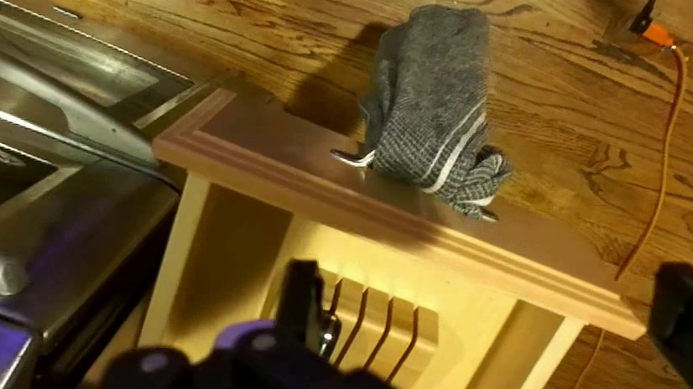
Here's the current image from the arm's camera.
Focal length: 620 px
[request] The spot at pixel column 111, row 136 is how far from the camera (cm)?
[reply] 71.4 cm.
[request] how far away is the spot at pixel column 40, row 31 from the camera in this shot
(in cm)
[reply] 108.2 cm.
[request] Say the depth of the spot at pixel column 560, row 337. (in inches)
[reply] 17.8 in.
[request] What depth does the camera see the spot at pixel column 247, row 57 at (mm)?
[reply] 1199 mm.
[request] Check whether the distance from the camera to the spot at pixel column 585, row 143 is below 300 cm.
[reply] Yes.
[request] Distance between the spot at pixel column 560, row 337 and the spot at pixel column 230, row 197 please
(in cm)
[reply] 26.7 cm.
